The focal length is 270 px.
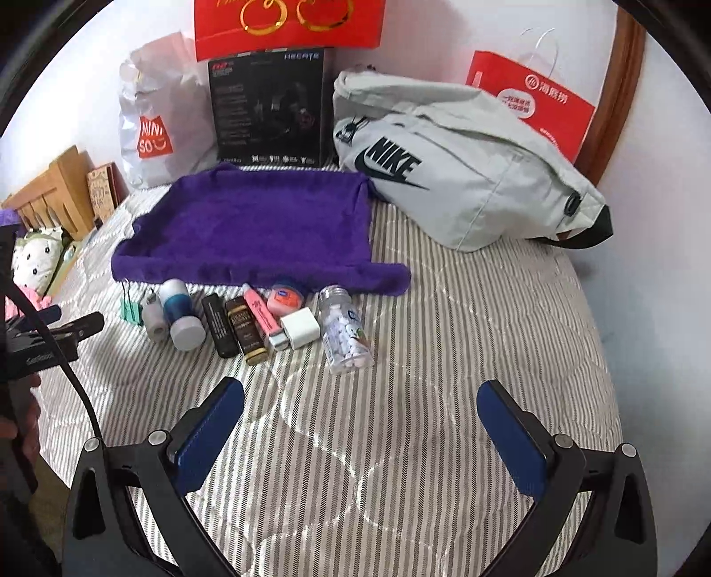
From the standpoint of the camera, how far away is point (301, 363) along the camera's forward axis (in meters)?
0.244

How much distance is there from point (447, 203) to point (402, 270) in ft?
0.365

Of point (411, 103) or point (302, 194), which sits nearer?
point (411, 103)

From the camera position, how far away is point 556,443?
0.197ft

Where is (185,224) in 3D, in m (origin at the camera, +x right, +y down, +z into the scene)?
(-0.266, -0.117, 0.339)

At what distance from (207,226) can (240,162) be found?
0.201m

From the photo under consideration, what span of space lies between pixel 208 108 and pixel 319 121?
0.222m

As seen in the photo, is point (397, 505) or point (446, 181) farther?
point (446, 181)

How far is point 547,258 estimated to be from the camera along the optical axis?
1.240 feet

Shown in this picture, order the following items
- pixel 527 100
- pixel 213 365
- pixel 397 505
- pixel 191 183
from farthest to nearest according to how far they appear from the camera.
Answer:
pixel 191 183
pixel 527 100
pixel 213 365
pixel 397 505

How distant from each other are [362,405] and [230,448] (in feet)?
0.399

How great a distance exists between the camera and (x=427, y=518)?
0.544 ft

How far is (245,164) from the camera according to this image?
45.2 cm

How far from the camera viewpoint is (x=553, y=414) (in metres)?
0.225

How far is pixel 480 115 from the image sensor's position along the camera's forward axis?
0.258 metres

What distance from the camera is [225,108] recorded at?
35.0cm

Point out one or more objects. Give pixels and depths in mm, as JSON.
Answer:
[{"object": "purple towel", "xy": [249, 231], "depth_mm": 337}]

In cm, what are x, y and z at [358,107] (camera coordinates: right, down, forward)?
(-0.5, -30.2, 34.6)
